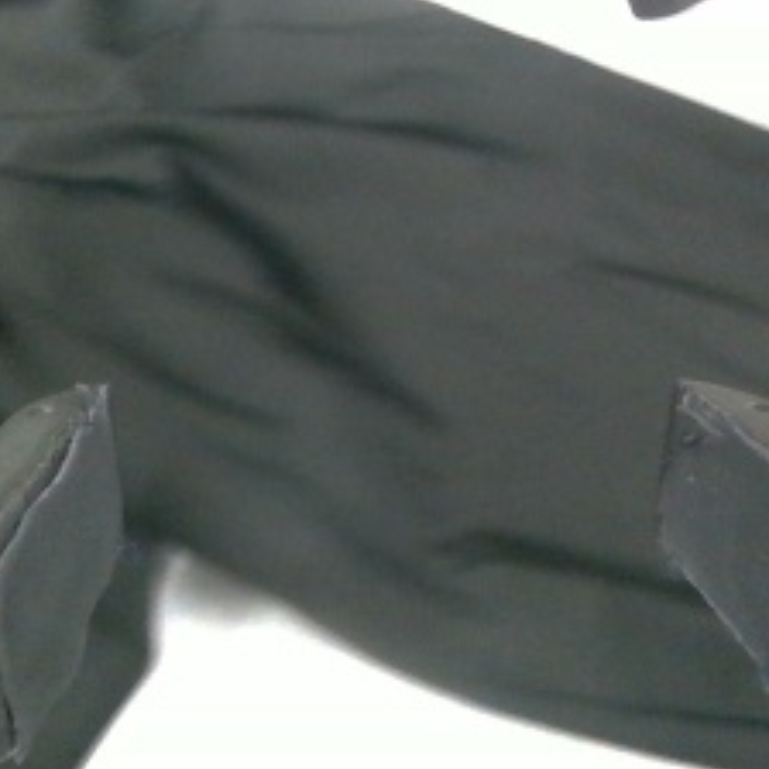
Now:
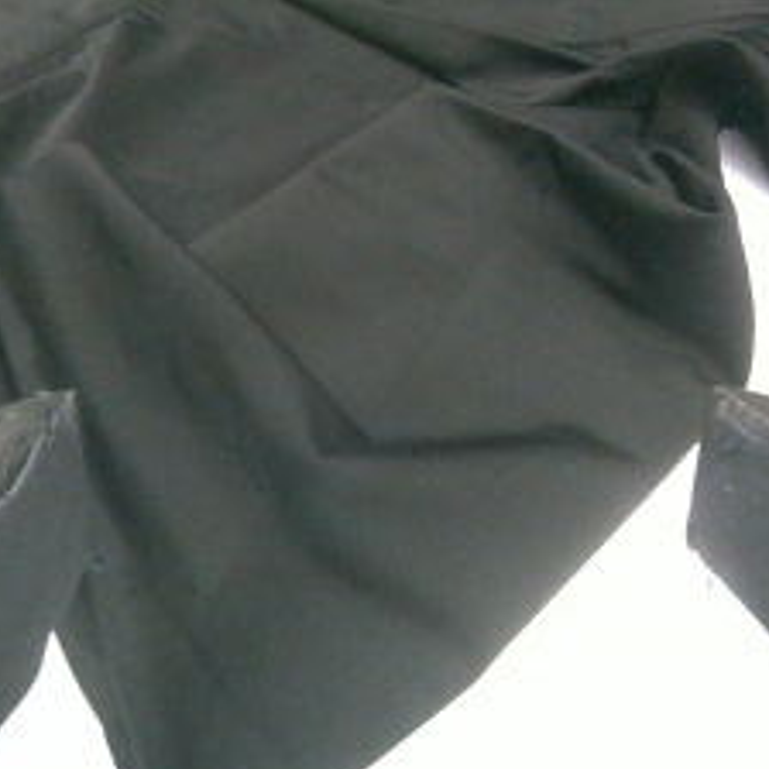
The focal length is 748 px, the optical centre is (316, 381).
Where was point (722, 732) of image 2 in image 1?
out of view
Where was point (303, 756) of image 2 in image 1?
out of view
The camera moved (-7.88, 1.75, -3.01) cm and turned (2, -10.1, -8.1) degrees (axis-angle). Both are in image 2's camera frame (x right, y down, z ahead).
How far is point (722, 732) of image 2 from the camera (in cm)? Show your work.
Match in image 1: out of view, so can't triangulate
Depth ≈ 15.1 cm
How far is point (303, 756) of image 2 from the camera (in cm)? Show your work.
Match in image 1: out of view, so can't triangulate
Depth ≈ 14.4 cm
